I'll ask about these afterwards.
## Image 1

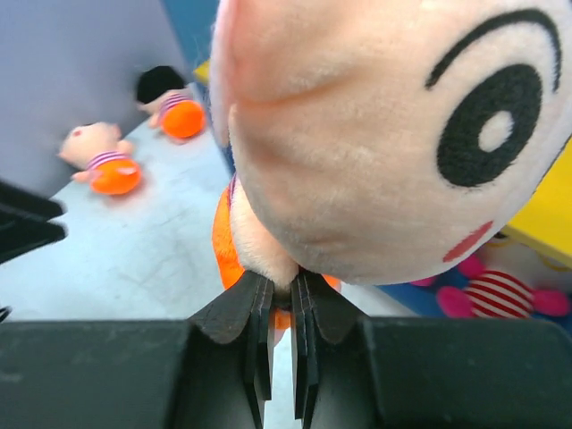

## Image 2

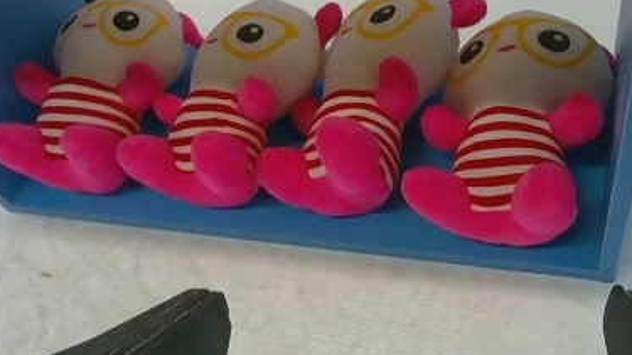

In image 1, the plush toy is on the left.
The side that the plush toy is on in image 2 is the right.
